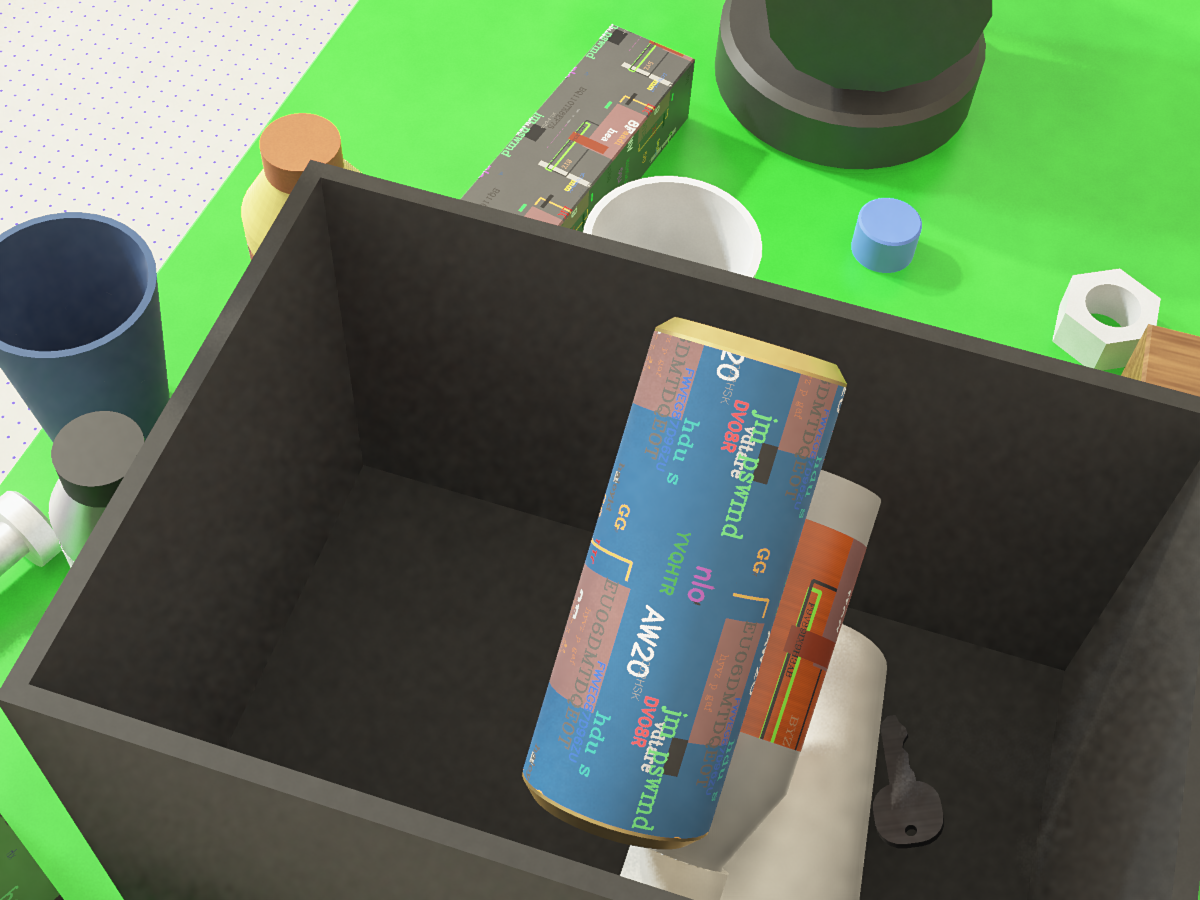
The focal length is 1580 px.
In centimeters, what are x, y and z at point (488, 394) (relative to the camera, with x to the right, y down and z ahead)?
(-4.1, -2.0, 57.6)

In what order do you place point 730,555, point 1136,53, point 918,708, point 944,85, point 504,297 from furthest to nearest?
point 1136,53
point 944,85
point 918,708
point 504,297
point 730,555

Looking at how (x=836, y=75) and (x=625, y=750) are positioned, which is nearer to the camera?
(x=625, y=750)

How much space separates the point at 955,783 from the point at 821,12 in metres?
0.332

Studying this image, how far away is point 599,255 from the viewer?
0.495 metres

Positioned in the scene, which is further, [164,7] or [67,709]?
[164,7]

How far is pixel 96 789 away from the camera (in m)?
0.439

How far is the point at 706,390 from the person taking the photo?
1.306ft

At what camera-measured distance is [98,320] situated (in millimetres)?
641

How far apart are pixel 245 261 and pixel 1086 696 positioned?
0.400m

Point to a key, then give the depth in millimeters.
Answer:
(905, 796), 524 millimeters

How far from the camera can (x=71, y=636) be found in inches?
16.61

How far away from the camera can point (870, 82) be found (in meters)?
0.718

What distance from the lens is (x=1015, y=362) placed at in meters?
0.476

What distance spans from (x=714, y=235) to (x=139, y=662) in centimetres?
26.6

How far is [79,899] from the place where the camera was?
0.545m

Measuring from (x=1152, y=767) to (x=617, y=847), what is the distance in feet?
0.648

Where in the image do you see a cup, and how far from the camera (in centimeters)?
(77, 305), 63.3 centimeters

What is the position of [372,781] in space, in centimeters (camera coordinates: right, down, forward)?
(-8.2, 11.9, 57.0)
